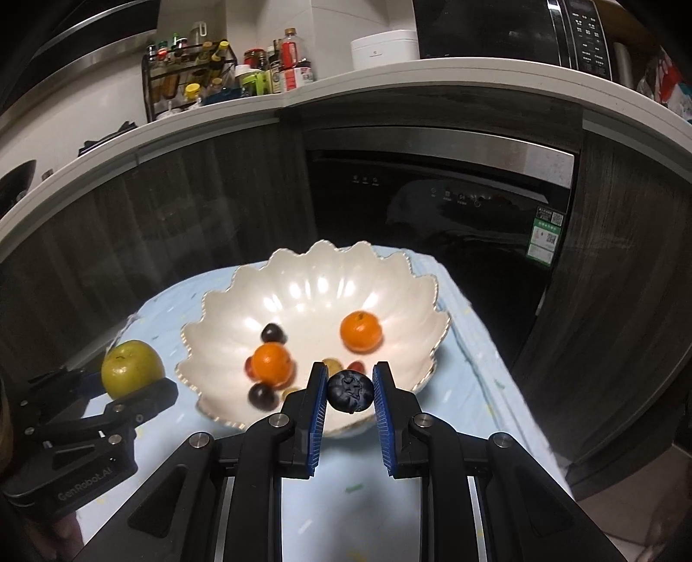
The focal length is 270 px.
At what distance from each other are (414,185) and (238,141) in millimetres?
415

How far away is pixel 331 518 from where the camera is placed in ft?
0.515

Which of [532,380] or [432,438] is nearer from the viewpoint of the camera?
[432,438]

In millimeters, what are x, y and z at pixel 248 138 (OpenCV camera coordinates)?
(-239, -378, 516)

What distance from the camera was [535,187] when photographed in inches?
11.07

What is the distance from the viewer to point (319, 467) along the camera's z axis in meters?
0.195

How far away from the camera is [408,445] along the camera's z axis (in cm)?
6.8

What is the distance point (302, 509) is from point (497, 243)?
43.5 cm

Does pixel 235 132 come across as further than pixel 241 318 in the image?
Yes

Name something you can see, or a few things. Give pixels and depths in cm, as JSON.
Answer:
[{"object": "bowl", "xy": [310, 276], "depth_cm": 37.1}, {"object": "blueberry", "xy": [350, 392], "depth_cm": 11.1}]

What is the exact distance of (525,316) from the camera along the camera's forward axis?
39.0 cm

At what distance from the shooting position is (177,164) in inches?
16.89

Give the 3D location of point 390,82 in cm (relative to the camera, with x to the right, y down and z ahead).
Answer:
(6.6, -34.2, 31.7)

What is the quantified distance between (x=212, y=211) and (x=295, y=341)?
42.4cm

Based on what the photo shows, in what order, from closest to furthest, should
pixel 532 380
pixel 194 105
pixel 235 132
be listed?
1. pixel 532 380
2. pixel 235 132
3. pixel 194 105

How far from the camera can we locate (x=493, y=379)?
0.237m

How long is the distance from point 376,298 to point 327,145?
16.04 inches

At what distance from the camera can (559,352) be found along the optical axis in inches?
14.07
